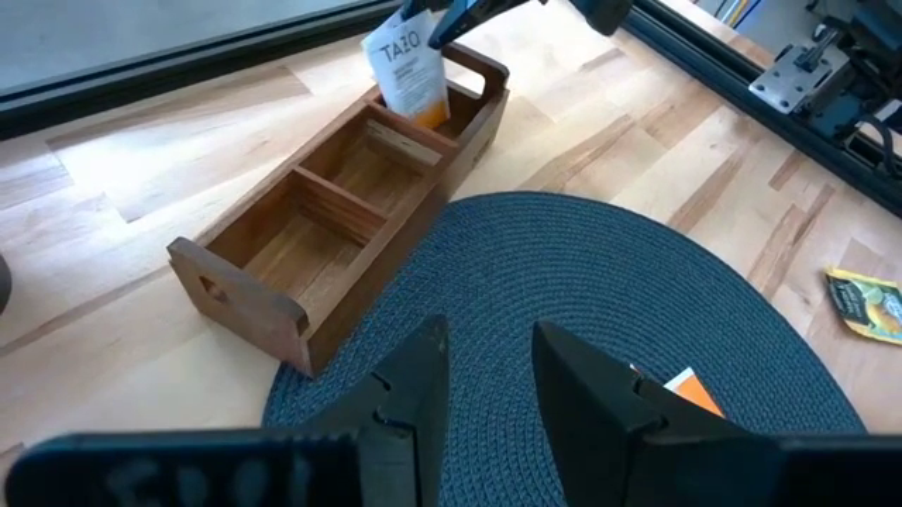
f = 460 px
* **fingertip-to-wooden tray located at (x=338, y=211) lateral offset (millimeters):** 80 to the left
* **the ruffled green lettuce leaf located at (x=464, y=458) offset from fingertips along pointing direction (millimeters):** No ruffled green lettuce leaf in this image
